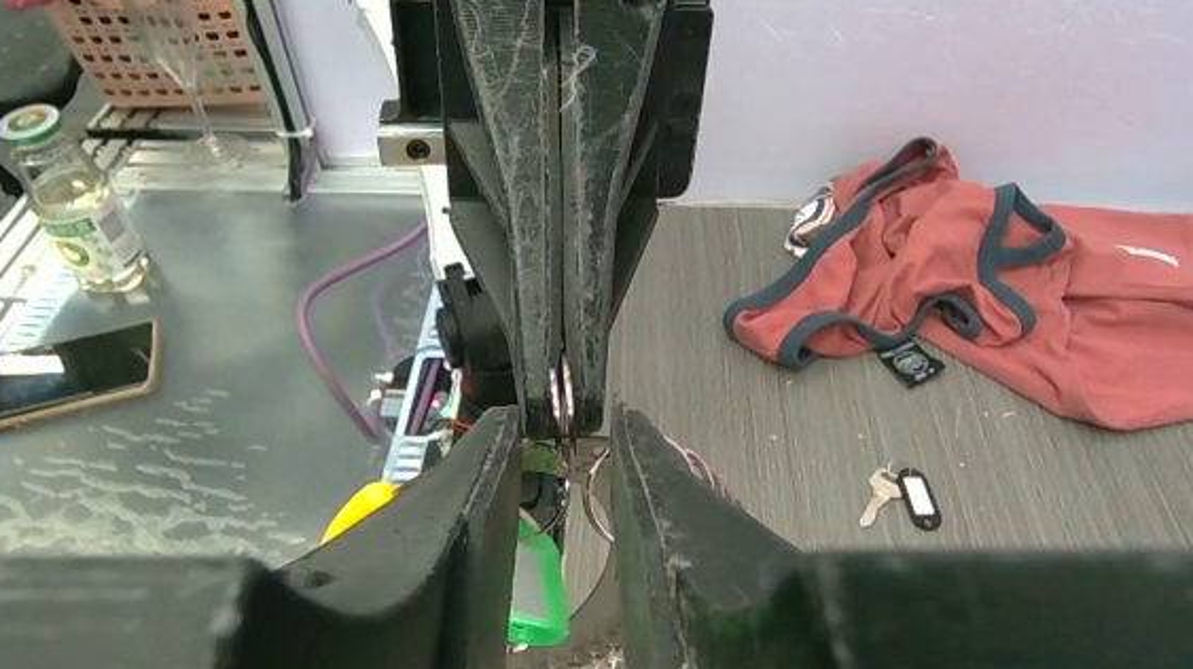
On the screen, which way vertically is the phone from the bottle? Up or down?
down
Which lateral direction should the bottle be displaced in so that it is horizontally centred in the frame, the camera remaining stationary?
right
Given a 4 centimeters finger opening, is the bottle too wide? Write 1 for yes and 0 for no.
1
